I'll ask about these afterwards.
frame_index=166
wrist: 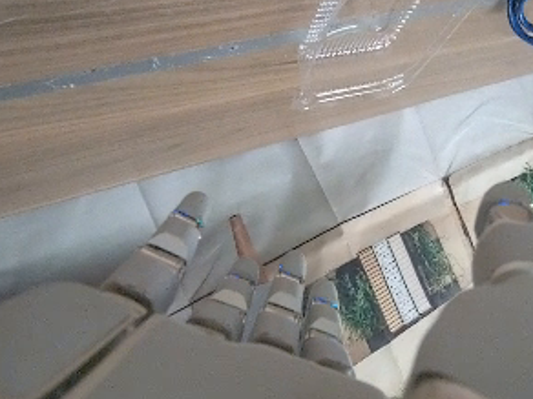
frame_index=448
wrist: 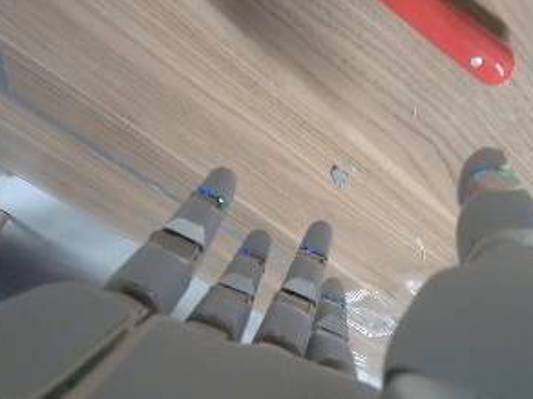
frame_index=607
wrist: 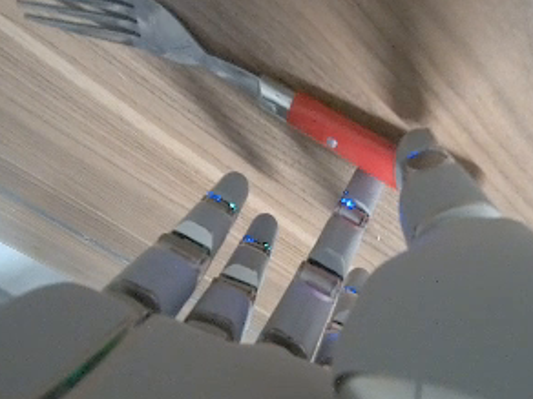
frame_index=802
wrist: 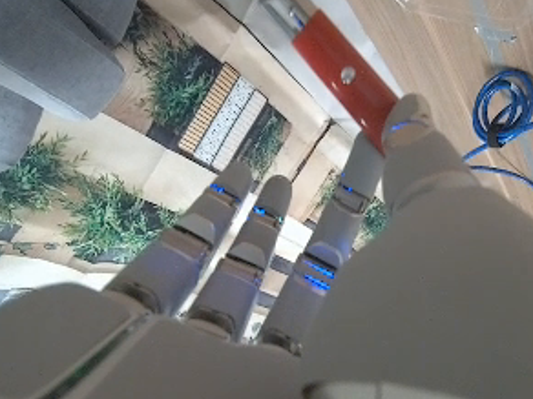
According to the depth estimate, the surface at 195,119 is 61.5 centimetres from the camera.
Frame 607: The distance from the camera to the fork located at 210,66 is 17.3 centimetres.
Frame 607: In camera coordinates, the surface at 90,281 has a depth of 63.9 centimetres.
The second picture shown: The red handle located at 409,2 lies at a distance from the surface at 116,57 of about 22.7 centimetres.
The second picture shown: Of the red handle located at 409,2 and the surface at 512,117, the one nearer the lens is the red handle located at 409,2.
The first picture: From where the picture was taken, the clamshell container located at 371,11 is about 35.9 centimetres away.
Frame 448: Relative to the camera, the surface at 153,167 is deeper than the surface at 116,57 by 12.2 centimetres.
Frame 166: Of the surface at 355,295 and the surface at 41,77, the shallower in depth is the surface at 41,77.
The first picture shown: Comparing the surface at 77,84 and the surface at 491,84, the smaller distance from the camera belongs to the surface at 77,84.
